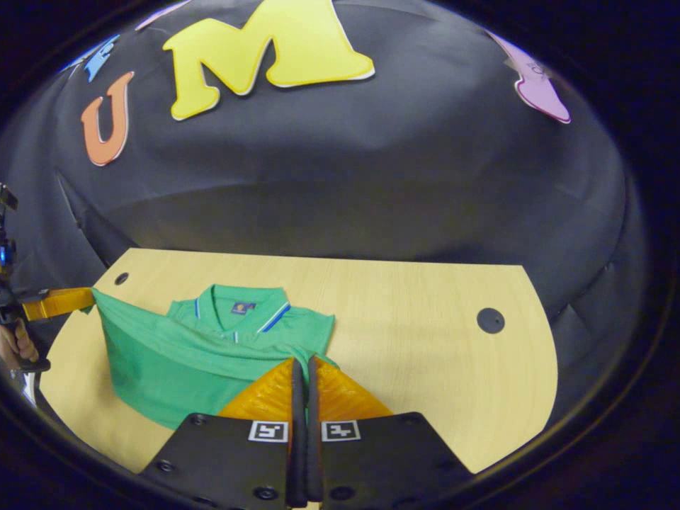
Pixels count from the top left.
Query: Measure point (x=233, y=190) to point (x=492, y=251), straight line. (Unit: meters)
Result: approx. 0.510 m
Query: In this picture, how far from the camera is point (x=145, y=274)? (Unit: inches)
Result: approx. 16.8 in
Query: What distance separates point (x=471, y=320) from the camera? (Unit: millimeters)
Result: approx. 306 mm
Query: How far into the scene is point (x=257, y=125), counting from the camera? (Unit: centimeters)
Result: approx. 27.2 cm
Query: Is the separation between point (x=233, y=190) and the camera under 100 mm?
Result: no
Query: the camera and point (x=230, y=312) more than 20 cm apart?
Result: yes
